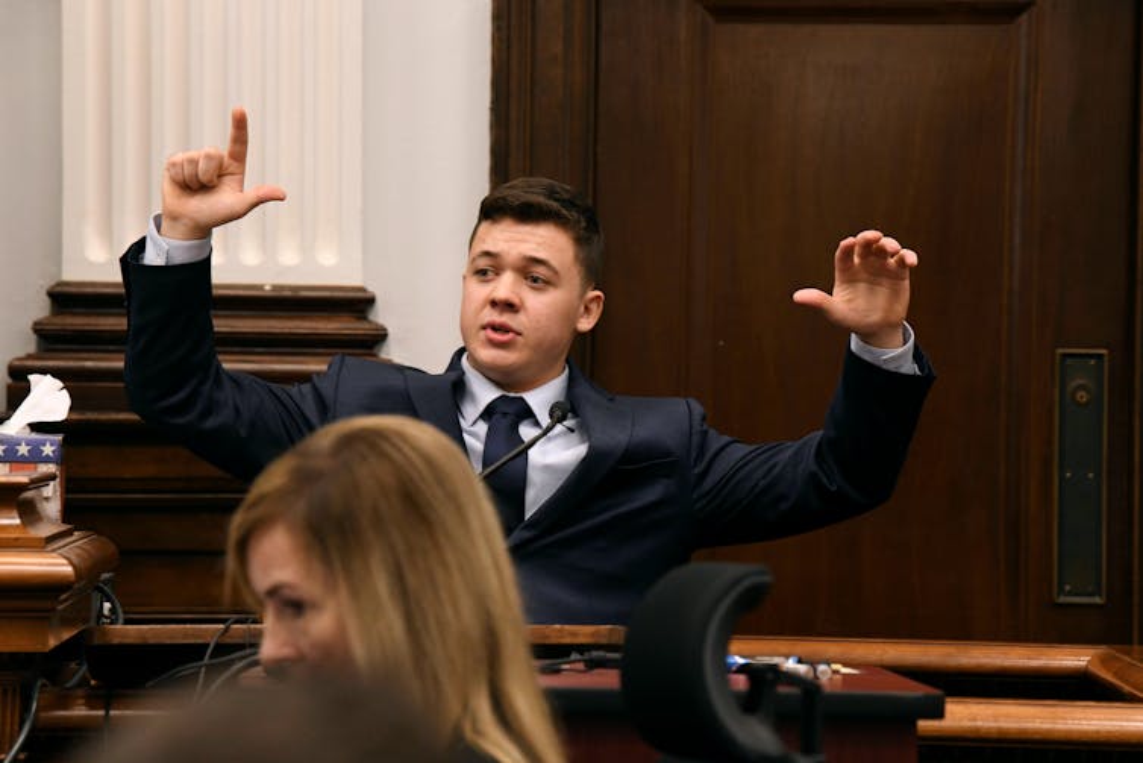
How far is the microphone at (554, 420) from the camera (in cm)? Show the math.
Edge pixels: (484, 480), (568, 403)
Physical size parallel to the image plane ≈ 16.0 cm
Apparent size = √((568 - 484)² + (480 - 403)²) = 114 px
Focal length ≈ 3210 px
Distance = focal length · physical size / apparent size = 3210 · 16.0 / 114 = 450.5 cm
